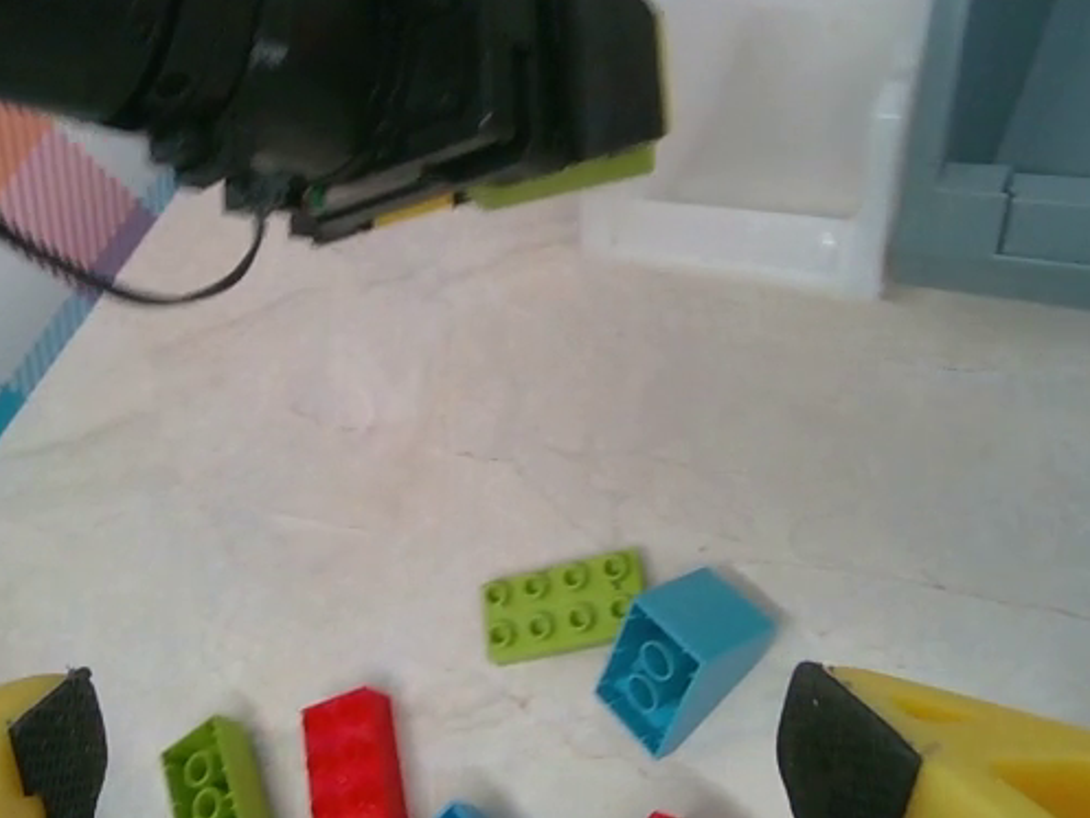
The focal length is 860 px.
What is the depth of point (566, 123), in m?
0.199
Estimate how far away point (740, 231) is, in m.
0.325
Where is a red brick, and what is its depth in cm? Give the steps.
Location: (354, 781)
Endpoints: (309, 788), (403, 778)
Apparent size = sqrt((403 - 309)^2 + (788 - 778)^2) = 95 px
Real size: about 3.6 cm
Distance = focal length * real size / apparent size = 860 * 3.6 / 95 = 32.6 cm
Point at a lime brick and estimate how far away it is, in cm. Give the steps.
Location: (564, 604)
Endpoints: (556, 565), (576, 653)
Apparent size = sqrt((576 - 556)^2 + (653 - 565)^2) = 90 px
Real size: about 3.3 cm
Distance = focal length * real size / apparent size = 860 * 3.3 / 90 = 31.5 cm
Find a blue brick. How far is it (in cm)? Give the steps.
Location: (685, 654)
Endpoints: (615, 716), (739, 586)
Apparent size = sqrt((739 - 615)^2 + (716 - 586)^2) = 180 px
Real size: about 6.2 cm
Distance = focal length * real size / apparent size = 860 * 6.2 / 180 = 29.6 cm
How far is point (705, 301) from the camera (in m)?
0.370
